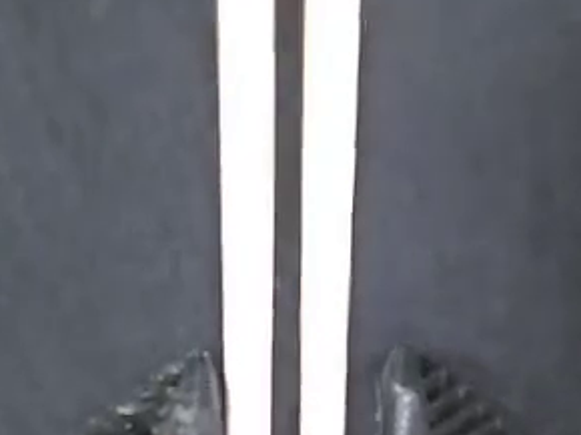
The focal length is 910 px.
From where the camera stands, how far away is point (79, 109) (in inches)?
4.34

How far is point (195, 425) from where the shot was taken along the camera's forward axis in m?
0.113

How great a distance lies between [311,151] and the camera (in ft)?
0.371

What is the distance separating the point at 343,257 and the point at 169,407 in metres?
0.029

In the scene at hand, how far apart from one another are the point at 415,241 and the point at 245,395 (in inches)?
1.25

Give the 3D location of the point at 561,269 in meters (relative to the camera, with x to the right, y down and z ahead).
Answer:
(0.036, 0.007, 0.122)

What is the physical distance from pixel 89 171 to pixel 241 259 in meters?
0.022

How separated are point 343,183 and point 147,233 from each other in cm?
2.6

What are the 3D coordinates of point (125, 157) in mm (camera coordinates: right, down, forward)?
(-20, -7, 113)

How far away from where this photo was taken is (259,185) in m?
0.114

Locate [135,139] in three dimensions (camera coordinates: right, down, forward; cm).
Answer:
(-1.9, -1.0, 11.2)

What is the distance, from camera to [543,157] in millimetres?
116

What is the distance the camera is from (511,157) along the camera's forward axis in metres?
0.116

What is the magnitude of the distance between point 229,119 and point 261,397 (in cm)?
3.9

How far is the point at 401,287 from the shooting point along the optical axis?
12.1 cm

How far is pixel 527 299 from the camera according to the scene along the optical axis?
0.123m

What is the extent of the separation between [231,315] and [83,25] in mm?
41

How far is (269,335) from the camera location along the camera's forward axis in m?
0.122
